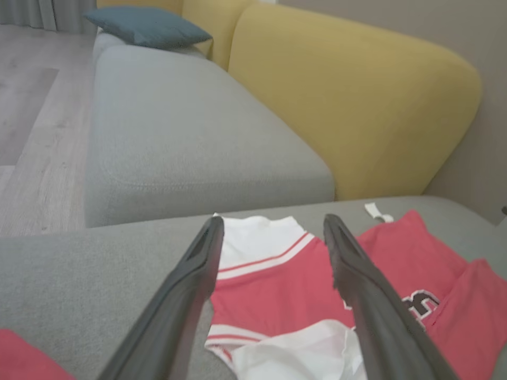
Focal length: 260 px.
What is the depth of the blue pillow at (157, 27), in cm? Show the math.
Actual span ≈ 64.1 cm
Endpoints: (86, 18), (210, 35)
Apparent span = √((210 - 86)² + (35 - 18)²) = 125 px
Distance = focal length · actual span / apparent span = 260 · 64.1 / 125 = 133.3 cm
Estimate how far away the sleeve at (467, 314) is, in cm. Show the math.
Actual span ≈ 8.9 cm
Endpoints: (445, 297), (504, 343)
Apparent span = √((504 - 445)² + (343 - 297)²) = 75 px
Distance = focal length · actual span / apparent span = 260 · 8.9 / 75 = 30.9 cm
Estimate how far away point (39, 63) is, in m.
1.68
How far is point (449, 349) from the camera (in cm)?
26.3
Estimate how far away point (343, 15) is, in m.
1.11
